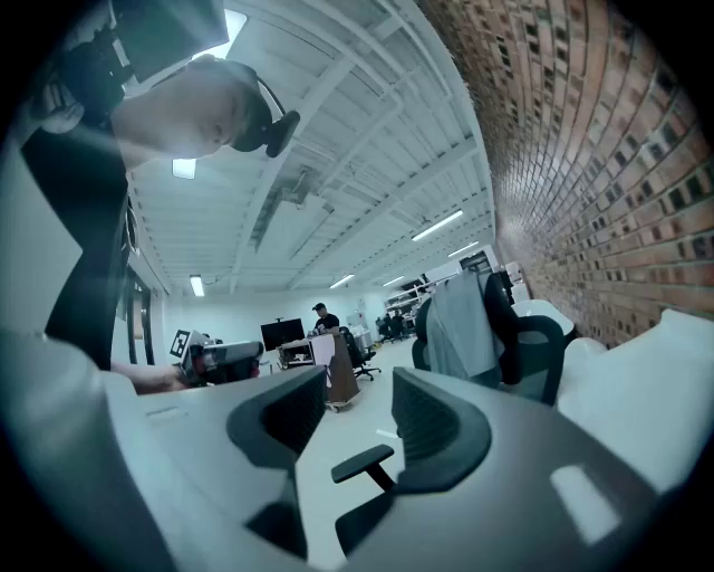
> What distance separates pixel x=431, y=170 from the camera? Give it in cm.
208.2 centimeters.
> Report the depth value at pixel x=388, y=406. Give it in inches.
72.2 inches.
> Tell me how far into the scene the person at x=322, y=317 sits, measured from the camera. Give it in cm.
298.5 centimeters.
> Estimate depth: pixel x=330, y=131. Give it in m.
1.369 meters.
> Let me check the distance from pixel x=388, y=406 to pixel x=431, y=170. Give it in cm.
328.7 centimeters.
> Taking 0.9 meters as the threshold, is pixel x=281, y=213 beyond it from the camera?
Yep.
